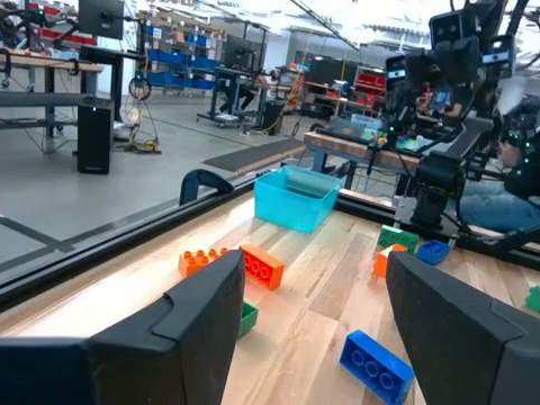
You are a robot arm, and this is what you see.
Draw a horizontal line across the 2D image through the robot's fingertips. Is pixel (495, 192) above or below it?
above
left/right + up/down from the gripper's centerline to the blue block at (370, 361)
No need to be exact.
right 6 centimeters, then down 19 centimeters
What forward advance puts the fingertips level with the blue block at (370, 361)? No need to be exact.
16 centimeters
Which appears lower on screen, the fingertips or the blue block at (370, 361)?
the blue block at (370, 361)
